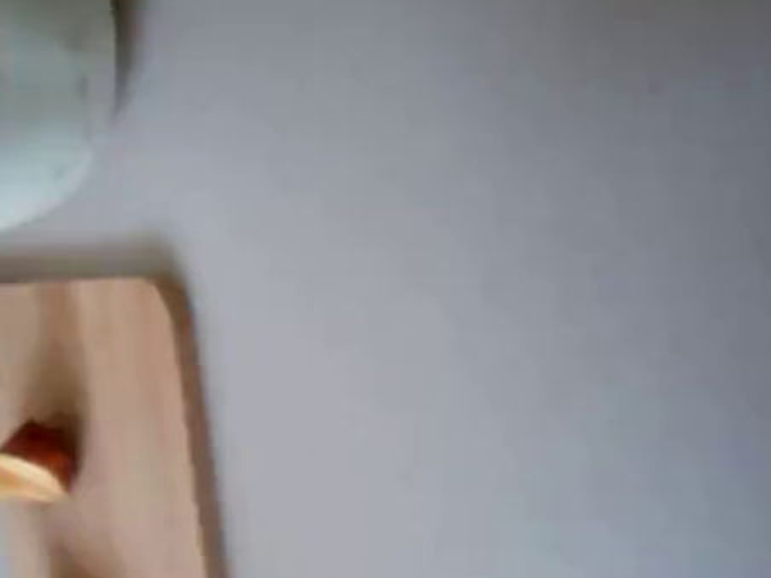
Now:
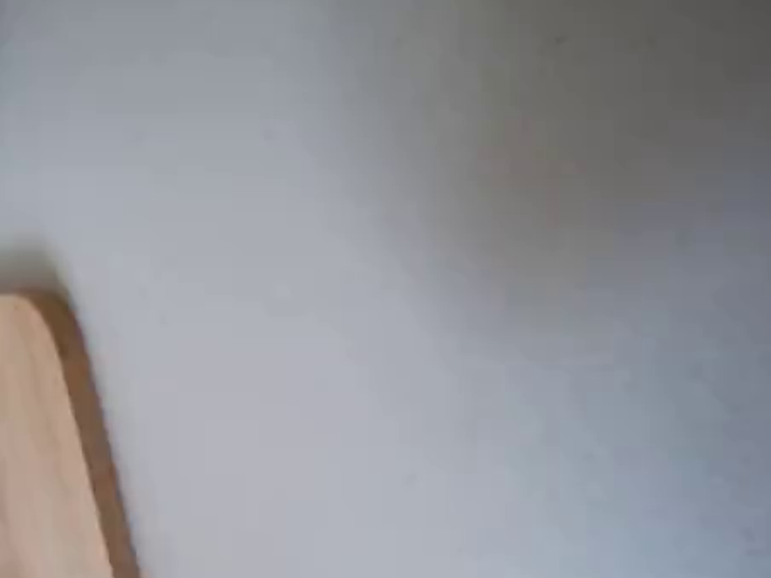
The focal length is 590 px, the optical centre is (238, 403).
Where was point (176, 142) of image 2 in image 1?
[311, 144]
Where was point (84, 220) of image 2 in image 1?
[212, 211]
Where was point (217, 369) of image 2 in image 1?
[326, 351]
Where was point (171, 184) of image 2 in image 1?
[301, 182]
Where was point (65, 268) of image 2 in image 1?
[188, 254]
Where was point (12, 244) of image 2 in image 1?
[140, 230]
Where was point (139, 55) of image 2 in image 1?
[285, 66]
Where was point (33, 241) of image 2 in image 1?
[160, 228]
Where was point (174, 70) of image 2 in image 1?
[318, 81]
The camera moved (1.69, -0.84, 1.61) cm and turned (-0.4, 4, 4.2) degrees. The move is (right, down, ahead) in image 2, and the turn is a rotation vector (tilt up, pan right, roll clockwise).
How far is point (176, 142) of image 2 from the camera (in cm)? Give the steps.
Same point in image 1: (311, 144)
Lens distortion: small
With the camera's turn undone = (311, 144) rotated by (0.4, -4, -4.2) degrees = (250, 137)
Parallax in x = 250 - 176 = 74 px
Pixels from centre = 250 - 238 = 12 px
Depth = (focal length * move right - pixels from centre * move ahead) / parallax = (590 * 1.69 - 12 * 1.61) / 74 = (997.1 - 19.32) / 74 = 977.78 / 74 = 13.2 cm
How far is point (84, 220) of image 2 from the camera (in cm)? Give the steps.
Same point in image 1: (212, 211)
Lens distortion: small
With the camera's turn undone = (212, 211) rotated by (0.4, -4, -4.2) degrees = (156, 209)
Parallax in x = 156 - 84 = 72 px
Pixels from centre = 156 - 238 = -82 px
Depth = (focal length * move right - pixels from centre * move ahead) / parallax = (590 * 1.69 - (-82) * 1.61) / 72 = (997.1 - (-132.02)) / 72 = 1129.12 / 72 = 15.7 cm
